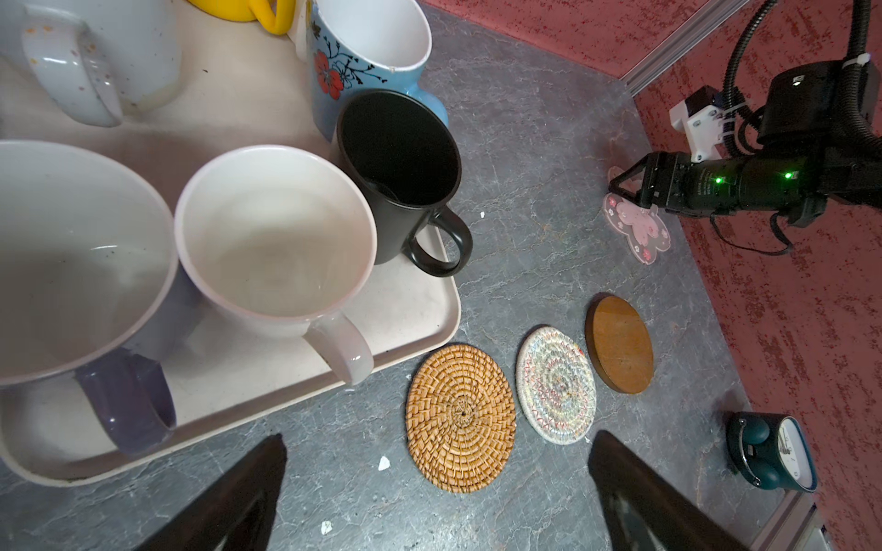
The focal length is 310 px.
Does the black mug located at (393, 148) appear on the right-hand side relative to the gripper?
nope
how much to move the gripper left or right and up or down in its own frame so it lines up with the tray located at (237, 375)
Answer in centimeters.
left: 12.8 cm and down: 5.8 cm
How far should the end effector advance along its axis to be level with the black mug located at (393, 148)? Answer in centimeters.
19.8 cm
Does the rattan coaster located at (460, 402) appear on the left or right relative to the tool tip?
right
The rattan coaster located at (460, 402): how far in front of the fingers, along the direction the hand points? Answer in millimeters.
128 mm
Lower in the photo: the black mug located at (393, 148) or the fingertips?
the fingertips
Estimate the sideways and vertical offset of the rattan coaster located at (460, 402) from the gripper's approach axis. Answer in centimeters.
right: 2.2 cm and down: 12.3 cm
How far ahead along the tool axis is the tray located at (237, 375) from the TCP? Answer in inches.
3.6 in
